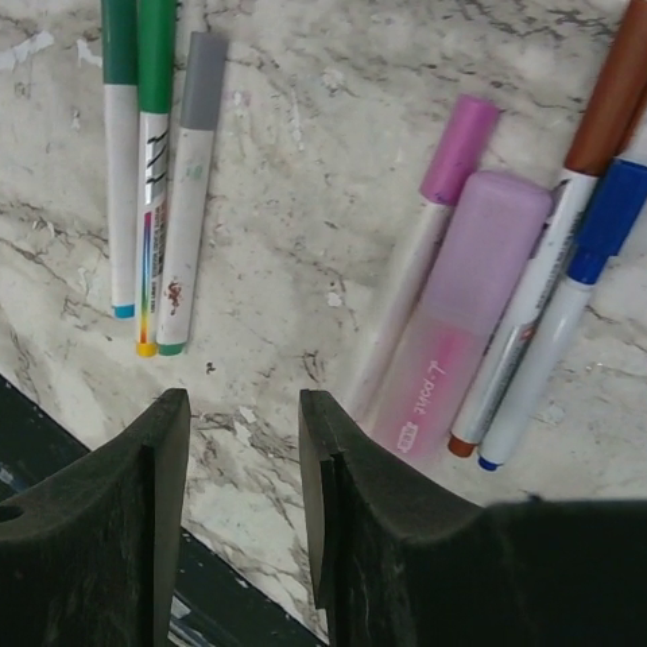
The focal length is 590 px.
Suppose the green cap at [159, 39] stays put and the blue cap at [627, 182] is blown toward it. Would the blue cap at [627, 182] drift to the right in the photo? no
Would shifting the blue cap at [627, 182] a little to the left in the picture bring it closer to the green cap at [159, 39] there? yes
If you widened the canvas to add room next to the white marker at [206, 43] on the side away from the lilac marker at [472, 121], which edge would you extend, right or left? left
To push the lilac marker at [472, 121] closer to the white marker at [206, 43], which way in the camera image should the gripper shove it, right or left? left
